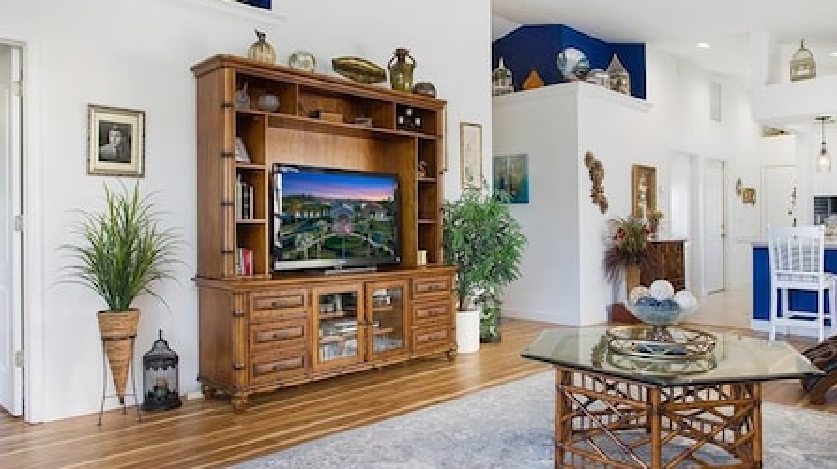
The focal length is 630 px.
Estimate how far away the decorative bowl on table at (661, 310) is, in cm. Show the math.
Edges: (626, 304), (696, 304)
True size ≈ 32.4 cm
Size in pixels = 696 - 626 = 70 px
Depth = focal length × true size / size in pixels = 630 × 32.4 / 70 = 291.6 cm
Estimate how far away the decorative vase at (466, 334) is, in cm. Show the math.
Edges: (468, 310), (467, 354)
True size ≈ 36.8 cm
Size in pixels = √((468 - 467)² + (354 - 310)²) = 44 px
Depth = focal length × true size / size in pixels = 630 × 36.8 / 44 = 526.9 cm
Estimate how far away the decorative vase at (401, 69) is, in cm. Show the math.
Edges: (404, 47), (398, 90)
True size ≈ 33.3 cm
Size in pixels = √((404 - 398)² + (90 - 47)²) = 43 px
Depth = focal length × true size / size in pixels = 630 × 33.3 / 43 = 487.9 cm
